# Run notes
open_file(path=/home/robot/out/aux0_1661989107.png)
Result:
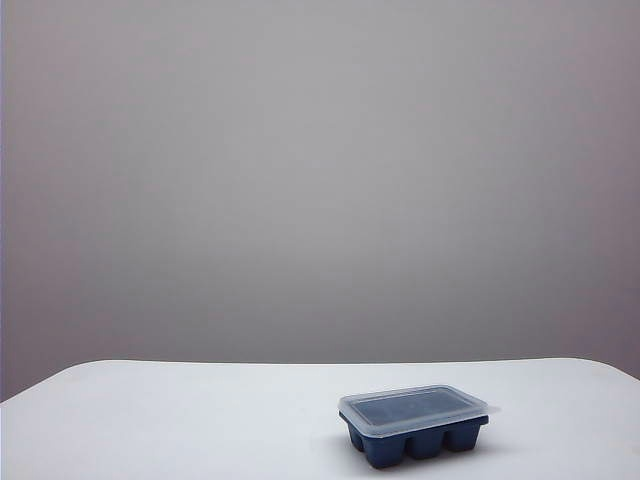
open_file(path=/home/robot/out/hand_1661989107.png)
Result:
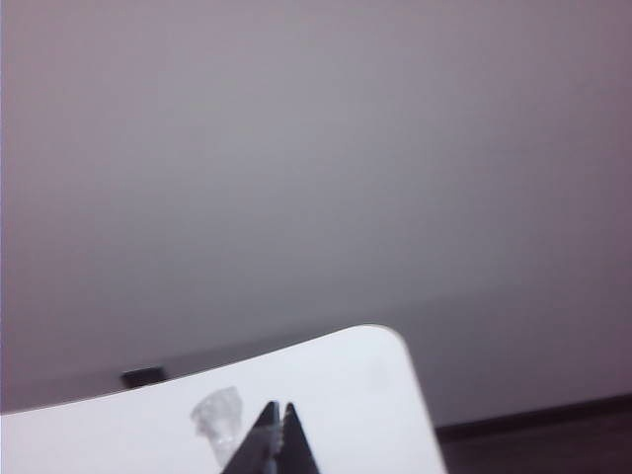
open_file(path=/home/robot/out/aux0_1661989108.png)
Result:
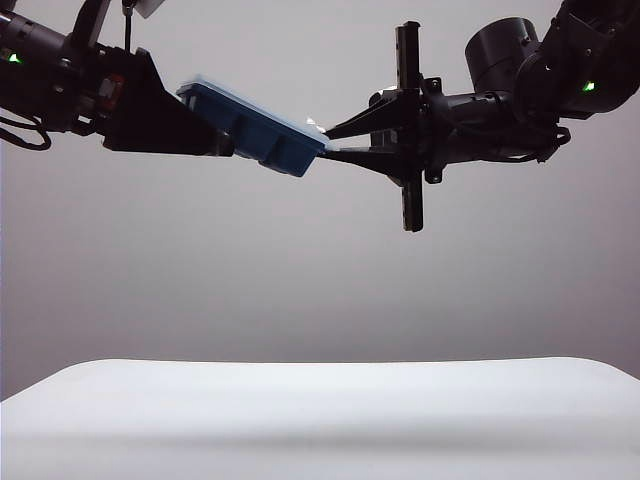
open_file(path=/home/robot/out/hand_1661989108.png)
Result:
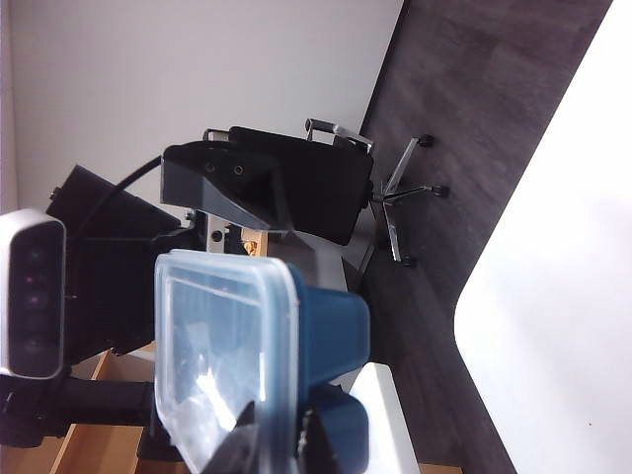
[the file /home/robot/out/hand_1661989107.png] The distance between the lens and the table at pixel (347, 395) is forty-five centimetres.
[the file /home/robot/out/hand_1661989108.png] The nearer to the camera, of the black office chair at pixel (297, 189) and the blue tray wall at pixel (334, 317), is the blue tray wall.
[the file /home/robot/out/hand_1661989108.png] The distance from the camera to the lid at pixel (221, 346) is thirteen centimetres.
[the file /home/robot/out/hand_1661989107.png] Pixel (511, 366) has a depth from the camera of ninety-five centimetres.
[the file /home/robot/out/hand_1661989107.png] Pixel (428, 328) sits eighty-eight centimetres from the camera.
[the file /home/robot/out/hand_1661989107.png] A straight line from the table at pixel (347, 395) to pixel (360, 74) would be forty-three centimetres long.
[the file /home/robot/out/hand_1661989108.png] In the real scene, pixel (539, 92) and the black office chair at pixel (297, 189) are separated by one hundred three centimetres, point to point.
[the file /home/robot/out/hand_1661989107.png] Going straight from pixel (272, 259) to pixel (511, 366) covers fifty-seven centimetres.
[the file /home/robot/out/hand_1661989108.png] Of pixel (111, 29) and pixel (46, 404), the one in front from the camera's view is pixel (46, 404).
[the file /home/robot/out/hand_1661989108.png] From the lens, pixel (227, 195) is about twenty-two centimetres away.
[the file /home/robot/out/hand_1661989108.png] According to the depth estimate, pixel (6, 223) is nineteen centimetres from the camera.
